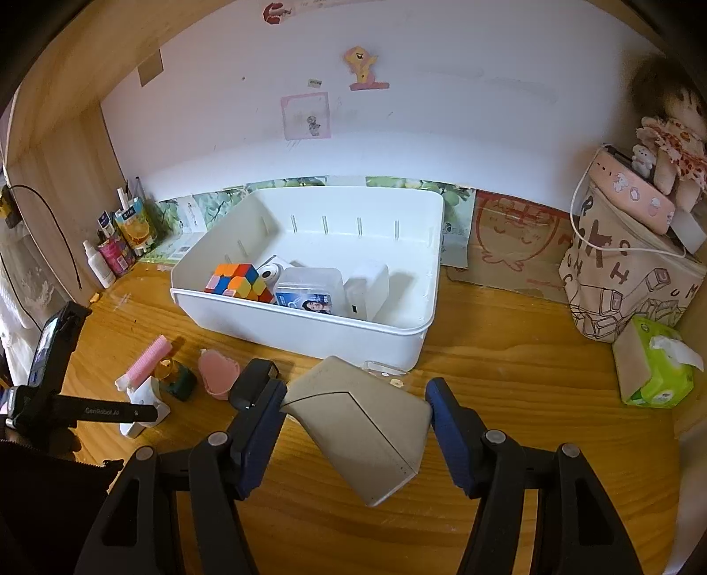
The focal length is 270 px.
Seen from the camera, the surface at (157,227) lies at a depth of 21.1 in.
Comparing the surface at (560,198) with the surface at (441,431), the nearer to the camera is the surface at (441,431).
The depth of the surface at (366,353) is 9.6 in.
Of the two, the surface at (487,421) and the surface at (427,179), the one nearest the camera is the surface at (487,421).
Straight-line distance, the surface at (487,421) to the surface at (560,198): 12.2 in.
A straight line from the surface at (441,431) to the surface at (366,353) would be 6.0 in long.
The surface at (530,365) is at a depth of 10.0 in.
